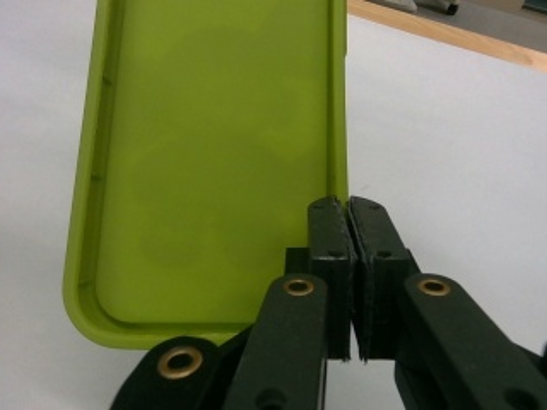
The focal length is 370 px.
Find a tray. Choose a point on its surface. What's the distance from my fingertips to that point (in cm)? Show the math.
Where the fingertips would meet: pixel (339, 226), depth ≈ 11.2 cm
Tray: pixel (214, 146), depth ≈ 10.6 cm
Ahead = object depth − fingertip depth = 10.6 − 11.2 = -0.6 cm
Right of the fingertips ≈ -3.6 cm
Down from the fingertips ≈ -2.3 cm
Straight-line distance = √(ahead² + right² + down²) = √((-0.6)² + (-3.6)² + (-2.3)²) = 4.3 cm
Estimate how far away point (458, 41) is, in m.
0.410
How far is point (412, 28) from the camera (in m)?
0.420
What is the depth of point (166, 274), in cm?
10.2
